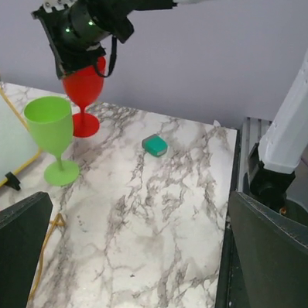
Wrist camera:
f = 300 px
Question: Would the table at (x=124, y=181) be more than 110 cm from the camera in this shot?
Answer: no

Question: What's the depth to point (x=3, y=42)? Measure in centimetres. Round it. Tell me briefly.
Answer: The estimated depth of point (x=3, y=42) from the camera is 86 cm.

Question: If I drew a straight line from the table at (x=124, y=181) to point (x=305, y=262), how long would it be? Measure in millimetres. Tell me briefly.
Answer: The straight-line distance between the table at (x=124, y=181) and point (x=305, y=262) is 581 mm.

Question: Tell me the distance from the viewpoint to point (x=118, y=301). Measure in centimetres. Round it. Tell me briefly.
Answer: Point (x=118, y=301) is at a depth of 47 cm.

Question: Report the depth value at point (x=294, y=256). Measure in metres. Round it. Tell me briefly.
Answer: The distance from the camera to point (x=294, y=256) is 0.08 m.

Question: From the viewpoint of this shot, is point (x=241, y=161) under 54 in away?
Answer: yes

